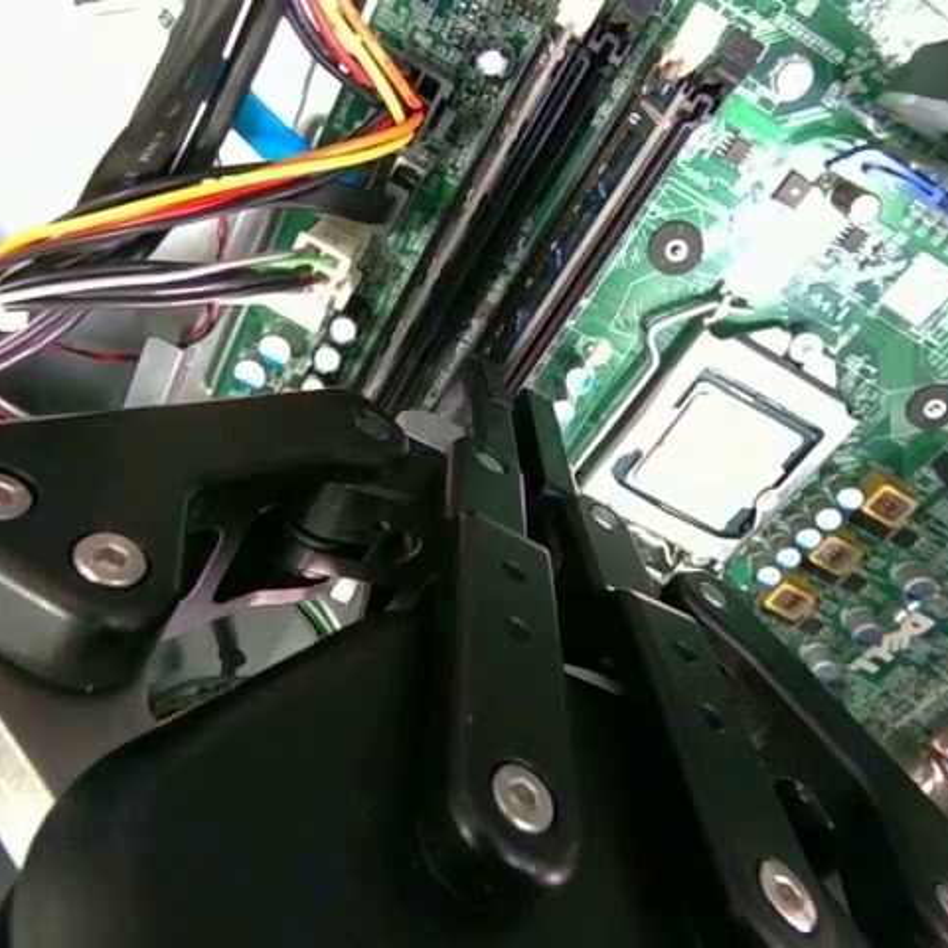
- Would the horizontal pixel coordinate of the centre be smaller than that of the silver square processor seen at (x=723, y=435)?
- Yes.
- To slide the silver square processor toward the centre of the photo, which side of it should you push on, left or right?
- Right.
